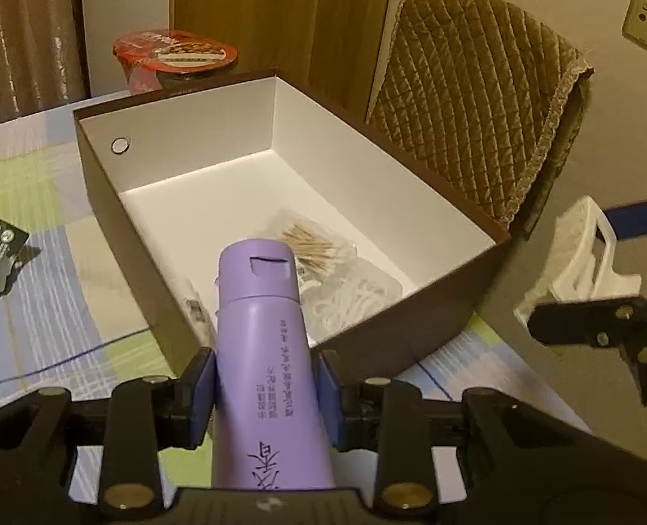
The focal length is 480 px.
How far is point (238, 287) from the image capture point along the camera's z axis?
0.519 ft

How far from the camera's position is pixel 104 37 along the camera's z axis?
109.5 cm

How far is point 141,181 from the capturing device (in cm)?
51.6

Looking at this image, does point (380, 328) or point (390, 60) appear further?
point (390, 60)

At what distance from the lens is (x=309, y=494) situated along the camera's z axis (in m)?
0.063

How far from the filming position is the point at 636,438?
2.609 ft

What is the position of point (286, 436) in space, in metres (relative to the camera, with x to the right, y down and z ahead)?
(-0.010, 0.049, 0.127)

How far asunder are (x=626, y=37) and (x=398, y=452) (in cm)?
80.9

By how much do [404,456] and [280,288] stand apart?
0.093 meters

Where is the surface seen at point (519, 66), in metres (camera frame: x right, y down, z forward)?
(0.347, -0.330, 0.720)

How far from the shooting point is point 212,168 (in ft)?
1.850

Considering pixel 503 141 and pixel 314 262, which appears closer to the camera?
pixel 314 262

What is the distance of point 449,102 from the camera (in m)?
0.866

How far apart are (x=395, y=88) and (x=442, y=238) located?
2.101ft

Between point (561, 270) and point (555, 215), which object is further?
point (555, 215)

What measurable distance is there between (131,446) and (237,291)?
8.8 cm

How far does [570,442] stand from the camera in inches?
2.95
